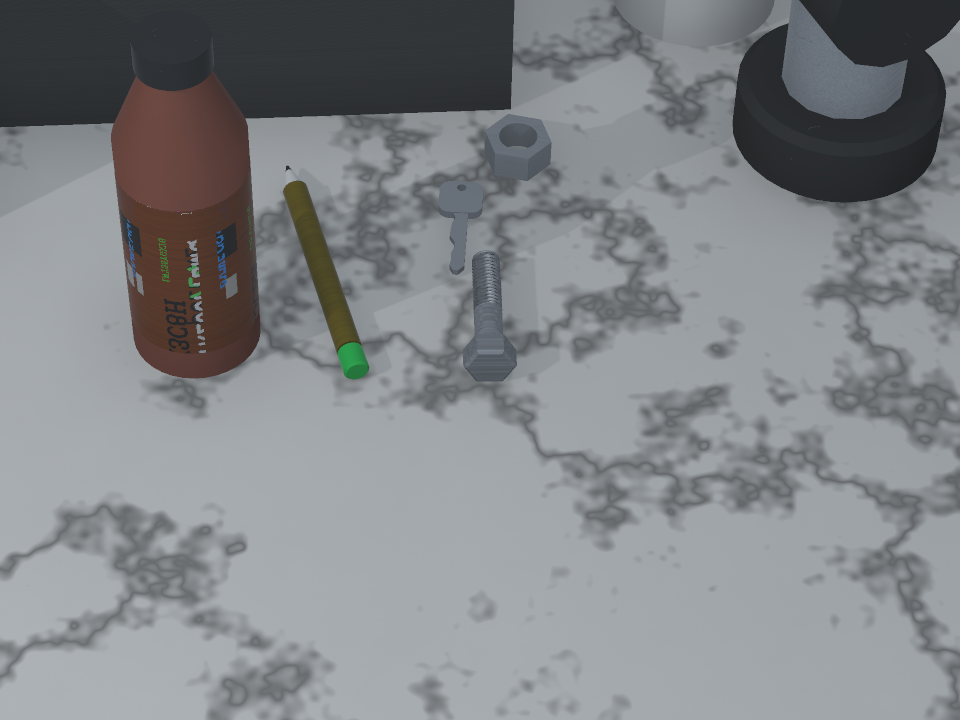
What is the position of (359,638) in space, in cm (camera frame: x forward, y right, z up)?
(101.0, -4.5, -10.4)

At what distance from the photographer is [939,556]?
1041 mm

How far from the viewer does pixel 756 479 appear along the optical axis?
1065 mm

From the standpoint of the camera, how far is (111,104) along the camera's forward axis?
118.7 cm

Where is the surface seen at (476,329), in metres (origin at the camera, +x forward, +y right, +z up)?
(1.100, -0.001, 0.012)

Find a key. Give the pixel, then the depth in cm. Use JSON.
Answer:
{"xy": [461, 209], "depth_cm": 115.8}

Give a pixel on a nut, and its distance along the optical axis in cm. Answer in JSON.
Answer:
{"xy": [517, 136], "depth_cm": 118.6}

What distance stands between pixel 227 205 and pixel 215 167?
2.2 cm

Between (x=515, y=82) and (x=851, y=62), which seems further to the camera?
(x=515, y=82)

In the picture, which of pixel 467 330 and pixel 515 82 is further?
pixel 515 82

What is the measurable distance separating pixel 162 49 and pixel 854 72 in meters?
0.309

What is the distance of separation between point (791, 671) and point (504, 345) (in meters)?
0.181

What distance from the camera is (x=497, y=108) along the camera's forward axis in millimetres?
1205

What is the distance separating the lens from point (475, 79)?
3.909 ft

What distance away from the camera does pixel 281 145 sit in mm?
1188

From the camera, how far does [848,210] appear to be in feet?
3.829

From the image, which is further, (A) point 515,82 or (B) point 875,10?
(A) point 515,82

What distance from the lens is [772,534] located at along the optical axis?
1.047 meters

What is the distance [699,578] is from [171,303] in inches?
9.15
